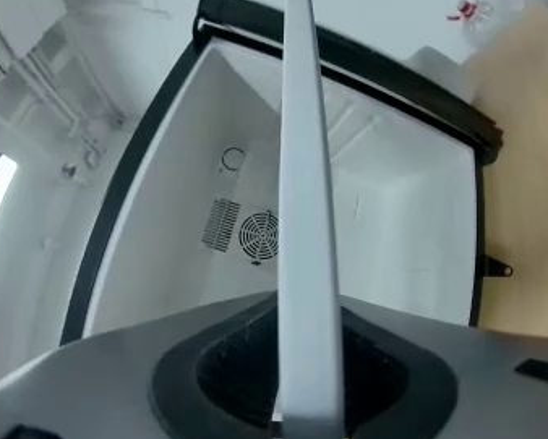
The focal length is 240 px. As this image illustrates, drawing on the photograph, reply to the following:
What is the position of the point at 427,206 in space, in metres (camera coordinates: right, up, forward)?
(0.267, 0.015, 0.384)

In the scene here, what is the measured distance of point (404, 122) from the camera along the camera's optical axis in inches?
11.40

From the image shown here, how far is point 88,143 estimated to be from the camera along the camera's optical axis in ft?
8.28

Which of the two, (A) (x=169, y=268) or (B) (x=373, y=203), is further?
(B) (x=373, y=203)

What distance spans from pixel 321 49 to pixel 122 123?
3.65 metres

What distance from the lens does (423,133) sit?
0.977 ft

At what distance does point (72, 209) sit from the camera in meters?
2.63

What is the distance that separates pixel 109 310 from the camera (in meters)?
0.21

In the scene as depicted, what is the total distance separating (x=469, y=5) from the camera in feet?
2.16

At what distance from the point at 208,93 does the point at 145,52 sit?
2255 mm

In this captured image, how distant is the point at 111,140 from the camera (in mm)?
2888

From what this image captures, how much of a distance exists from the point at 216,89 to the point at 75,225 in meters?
3.31

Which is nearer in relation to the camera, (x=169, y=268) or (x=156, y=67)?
(x=169, y=268)

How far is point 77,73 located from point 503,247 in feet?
11.07

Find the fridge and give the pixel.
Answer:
(303,198)

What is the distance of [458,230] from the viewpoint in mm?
313

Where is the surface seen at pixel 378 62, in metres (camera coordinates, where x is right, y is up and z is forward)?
(0.126, 0.186, 0.239)

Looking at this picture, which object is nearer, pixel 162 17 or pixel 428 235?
pixel 428 235
